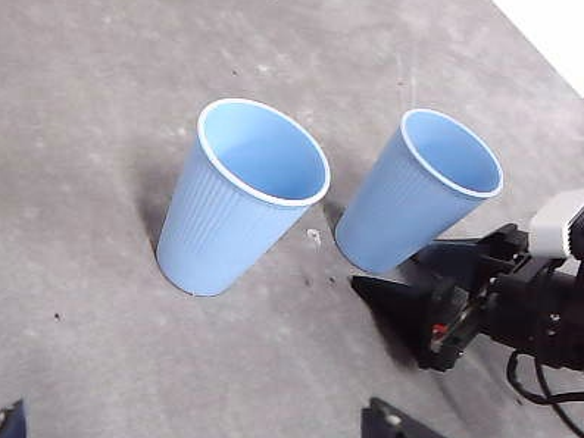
The cup at (258, 171) is approximately seven centimetres in width.
Along its longest axis, the cup at (258, 171) measures twelve centimetres.
